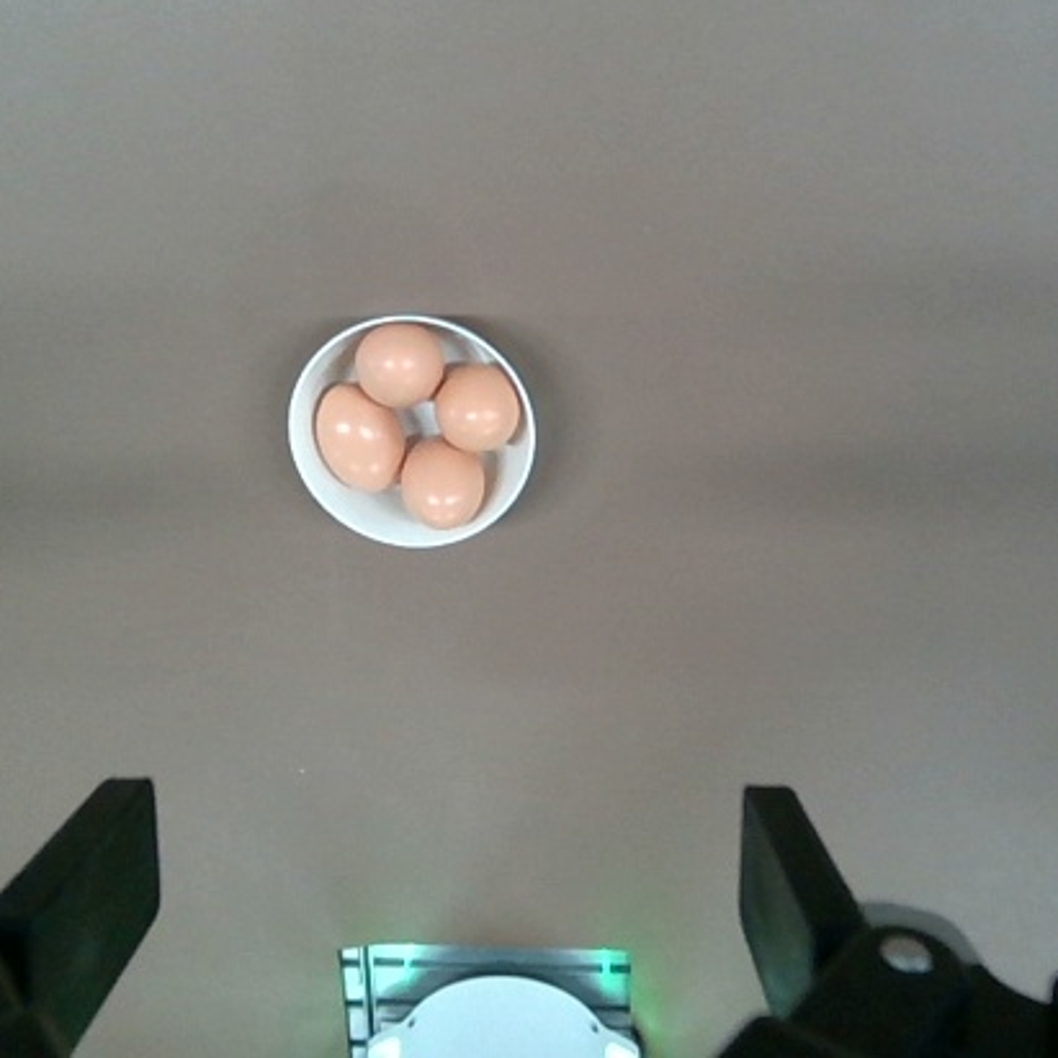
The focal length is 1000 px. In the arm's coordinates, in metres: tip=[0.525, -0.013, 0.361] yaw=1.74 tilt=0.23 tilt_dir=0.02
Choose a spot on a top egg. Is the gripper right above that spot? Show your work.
Top egg: pixel (400, 356)
Where the gripper would land: (519, 318)
Error right in the image: about -0.055 m
Error up in the image: about -0.007 m
Image right, in the arm's axes = (cos(yaw), sin(yaw)) = (cos(1.74), sin(1.74)) = (-0.168, 0.986)
Image up, in the arm's axes = (-sin(yaw), cos(yaw)) = (-0.986, -0.168)
Move = error right * image right + error up * image up = -0.055 * (-0.168, 0.986) + (-0.007) * (-0.986, -0.168) = (0.016, -0.053) m
New position = tip + move = (0.525, -0.013) + (0.016, -0.053) = (0.541, -0.066) m
Length of the move = sqrt(0.016^2 + (-0.053)^2) = 0.055 m
Lined up (within 0.02 m)? 0.055 >= 0.02, so no
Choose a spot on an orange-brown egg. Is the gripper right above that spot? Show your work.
Orange-brown egg: pixel (480, 413)
Where the gripper would land: (519, 318)
Error right in the image: about -0.018 m
Error up in the image: about -0.034 m
Image right, in the arm's axes = (cos(yaw), sin(yaw)) = (cos(1.74), sin(1.74)) = (-0.168, 0.986)
Image up, in the arm's axes = (-sin(yaw), cos(yaw)) = (-0.986, -0.168)
Move = error right * image right + error up * image up = -0.018 * (-0.168, 0.986) + (-0.034) * (-0.986, -0.168) = (0.037, -0.012) m
New position = tip + move = (0.525, -0.013) + (0.037, -0.012) = (0.562, -0.025) m
Length of the move = sqrt(0.037^2 + (-0.012)^2) = 0.039 m
Lined up (within 0.02 m)? 0.039 >= 0.02, so no
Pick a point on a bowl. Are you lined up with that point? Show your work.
Bowl: pixel (377, 516)
Where the gripper would land: (519, 318)
Error right in the image: about -0.073 m
Error up in the image: about -0.095 m
Image right, in the arm's axes = (cos(yaw), sin(yaw)) = (cos(1.74), sin(1.74)) = (-0.168, 0.986)
Image up, in the arm's axes = (-sin(yaw), cos(yaw)) = (-0.986, -0.168)
Move = error right * image right + error up * image up = -0.073 * (-0.168, 0.986) + (-0.095) * (-0.986, -0.168) = (0.106, -0.056) m
New position = tip + move = (0.525, -0.013) + (0.106, -0.056) = (0.631, -0.069) m
Length of the move = sqrt(0.106^2 + (-0.056)^2) = 0.120 m
Lined up (within 0.02 m)? 0.120 >= 0.02, so no
